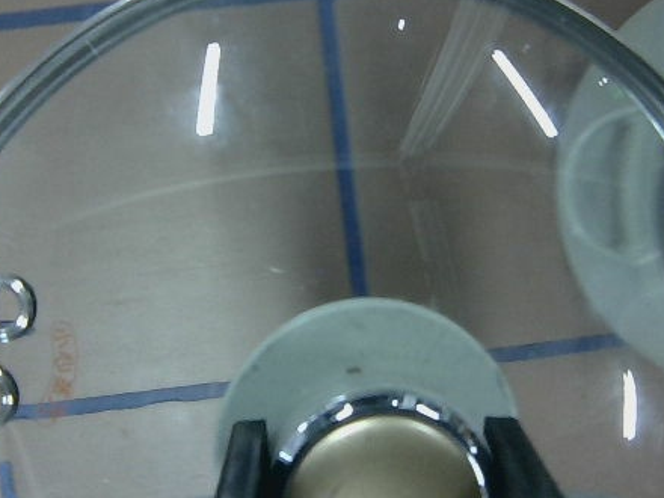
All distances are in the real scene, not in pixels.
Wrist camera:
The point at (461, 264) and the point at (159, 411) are 0.210 meters apart.
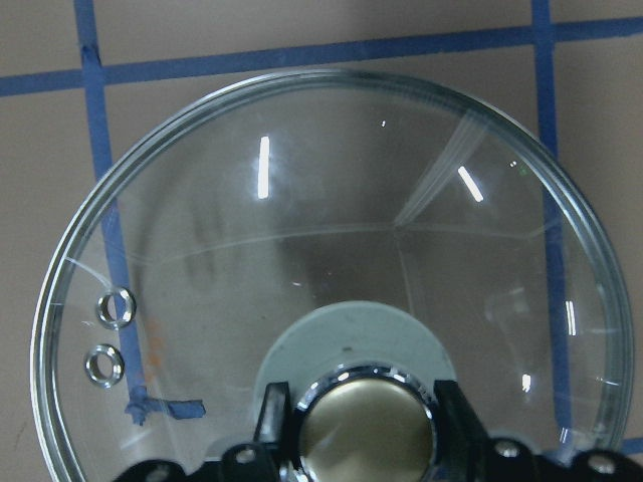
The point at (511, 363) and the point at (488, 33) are 0.180 meters apart.
